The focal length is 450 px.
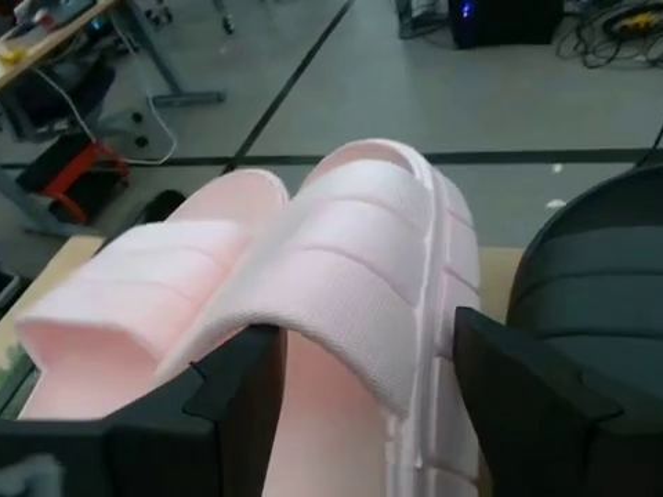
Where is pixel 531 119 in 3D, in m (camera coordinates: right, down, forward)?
(0.783, -0.506, 1.753)

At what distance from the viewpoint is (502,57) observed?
2091 millimetres

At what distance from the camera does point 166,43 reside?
3.821m

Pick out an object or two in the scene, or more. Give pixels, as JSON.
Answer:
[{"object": "pink slide", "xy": [365, 296]}]

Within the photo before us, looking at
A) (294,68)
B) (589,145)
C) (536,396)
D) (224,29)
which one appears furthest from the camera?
(224,29)

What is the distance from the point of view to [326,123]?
2212mm

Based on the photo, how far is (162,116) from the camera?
9.505 feet

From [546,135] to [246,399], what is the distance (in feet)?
6.046

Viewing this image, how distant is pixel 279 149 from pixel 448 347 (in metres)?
2.153

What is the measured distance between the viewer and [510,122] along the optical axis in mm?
1780

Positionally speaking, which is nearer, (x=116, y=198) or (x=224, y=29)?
(x=116, y=198)

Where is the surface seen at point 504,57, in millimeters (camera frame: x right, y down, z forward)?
(809, -892, 2083)

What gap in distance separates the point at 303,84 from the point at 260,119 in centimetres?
33.2

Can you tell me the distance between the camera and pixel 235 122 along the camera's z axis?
2521 millimetres

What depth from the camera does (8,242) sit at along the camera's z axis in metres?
2.444

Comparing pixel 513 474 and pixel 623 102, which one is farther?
pixel 623 102

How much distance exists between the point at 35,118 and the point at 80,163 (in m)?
0.452

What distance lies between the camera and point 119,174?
2400mm
